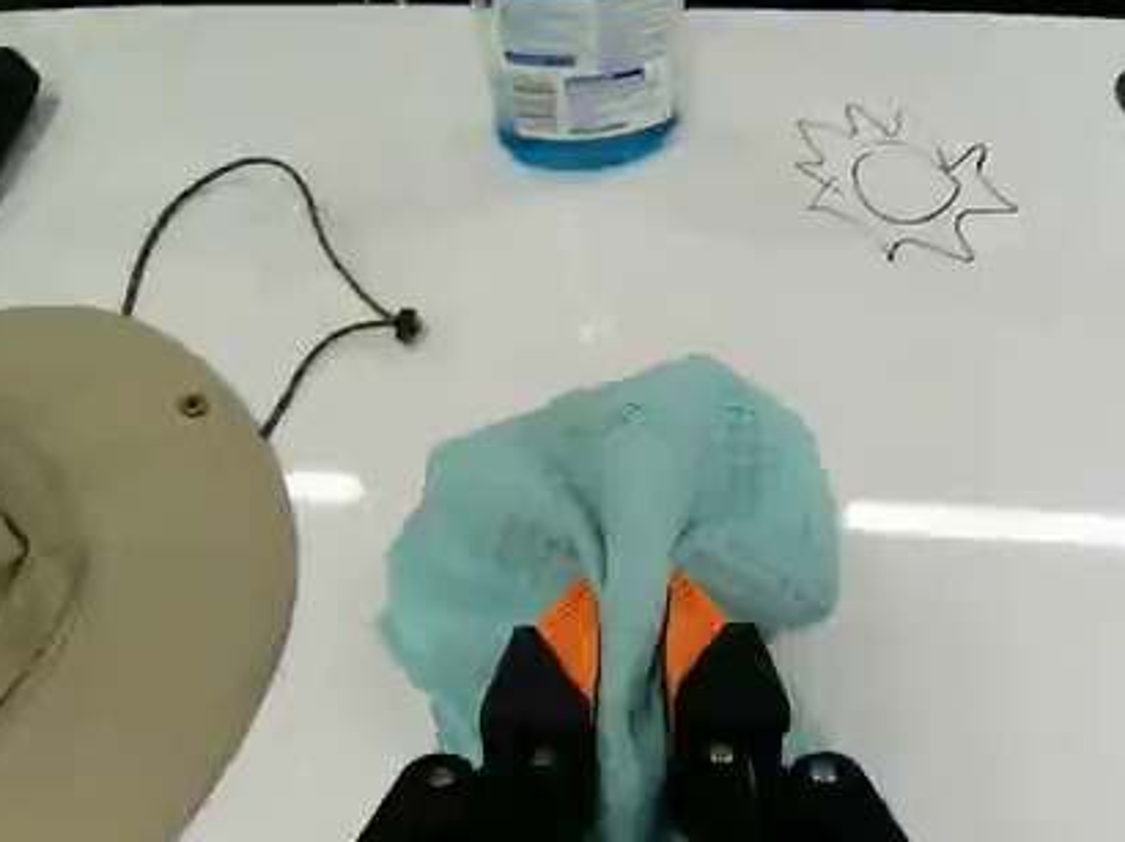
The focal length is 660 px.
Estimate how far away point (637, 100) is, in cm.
36.3
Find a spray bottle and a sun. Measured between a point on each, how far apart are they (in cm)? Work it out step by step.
Spray bottle: at (580, 20), depth ≈ 32.1 cm
Sun: at (904, 185), depth ≈ 39.1 cm
Offset across the image ≈ 19.5 cm
Depth offset = 39.1 - 32.1 = 7.0 cm
Straight-line distance = sqrt(offset across the image^2 + depth offset^2) = sqrt(19.5^2 + 7.0^2) = 20.7 cm
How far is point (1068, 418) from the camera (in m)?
0.320
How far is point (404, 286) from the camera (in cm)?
35.7
